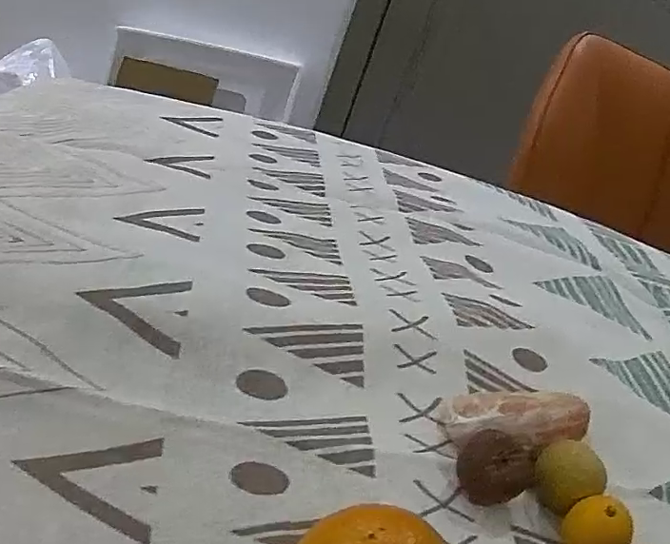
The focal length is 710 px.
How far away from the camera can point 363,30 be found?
1614mm

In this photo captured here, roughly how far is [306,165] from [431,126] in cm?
130.9

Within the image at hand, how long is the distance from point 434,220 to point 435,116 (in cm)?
133.2

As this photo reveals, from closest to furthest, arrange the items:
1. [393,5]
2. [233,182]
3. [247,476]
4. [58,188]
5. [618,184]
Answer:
[247,476] → [58,188] → [233,182] → [618,184] → [393,5]

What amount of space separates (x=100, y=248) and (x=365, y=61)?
145.2cm

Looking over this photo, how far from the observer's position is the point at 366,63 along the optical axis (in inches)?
64.89

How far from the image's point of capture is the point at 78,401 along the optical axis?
21.0 centimetres

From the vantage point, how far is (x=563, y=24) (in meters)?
1.598

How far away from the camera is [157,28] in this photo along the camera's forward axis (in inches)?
62.94

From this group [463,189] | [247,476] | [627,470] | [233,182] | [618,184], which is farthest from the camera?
[618,184]

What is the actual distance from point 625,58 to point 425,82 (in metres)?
0.916

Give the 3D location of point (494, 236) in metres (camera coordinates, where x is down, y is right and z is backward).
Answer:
(-0.024, 0.099, -0.438)

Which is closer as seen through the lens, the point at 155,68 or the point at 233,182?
the point at 233,182

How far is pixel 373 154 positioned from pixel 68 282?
306 millimetres

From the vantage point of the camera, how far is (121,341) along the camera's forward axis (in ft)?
0.792

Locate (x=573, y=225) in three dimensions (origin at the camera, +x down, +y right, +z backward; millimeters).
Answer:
(-40, 185, -534)

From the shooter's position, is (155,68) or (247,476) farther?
(155,68)

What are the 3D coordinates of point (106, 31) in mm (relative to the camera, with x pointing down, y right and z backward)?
(-600, -551, -1595)

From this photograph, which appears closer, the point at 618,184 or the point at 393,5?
the point at 618,184

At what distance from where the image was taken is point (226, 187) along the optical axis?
38.8 centimetres

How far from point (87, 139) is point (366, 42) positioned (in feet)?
4.355

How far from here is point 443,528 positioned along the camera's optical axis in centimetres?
21.1

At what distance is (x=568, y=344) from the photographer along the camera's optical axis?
0.337 metres
